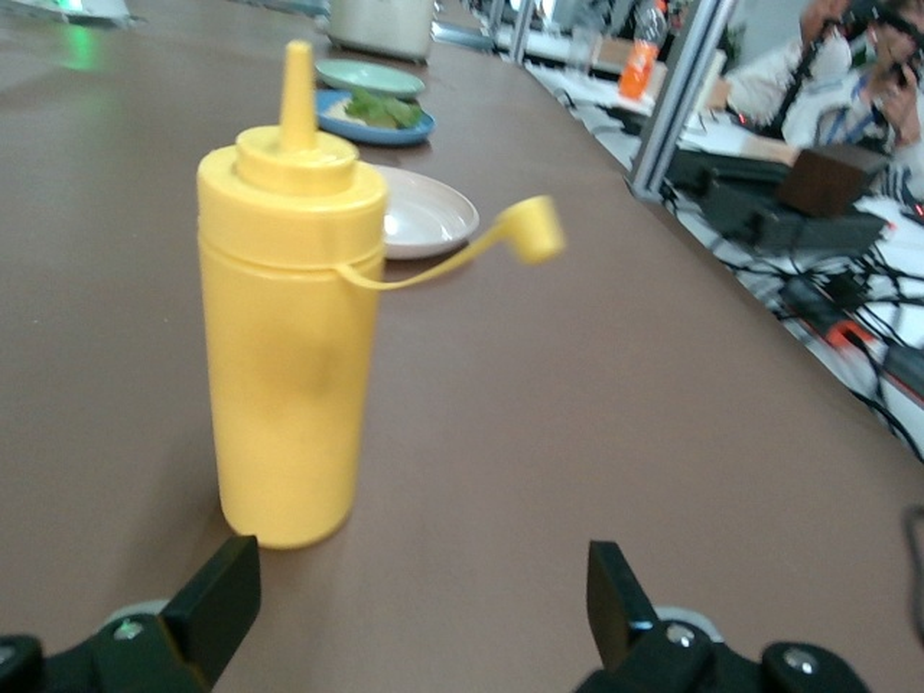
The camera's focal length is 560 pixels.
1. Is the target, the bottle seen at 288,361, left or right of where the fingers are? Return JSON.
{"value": "left"}
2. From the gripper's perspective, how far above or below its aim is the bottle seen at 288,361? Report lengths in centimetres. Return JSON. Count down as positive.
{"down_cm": -5.2}
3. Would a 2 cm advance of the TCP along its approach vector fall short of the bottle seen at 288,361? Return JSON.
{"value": true}
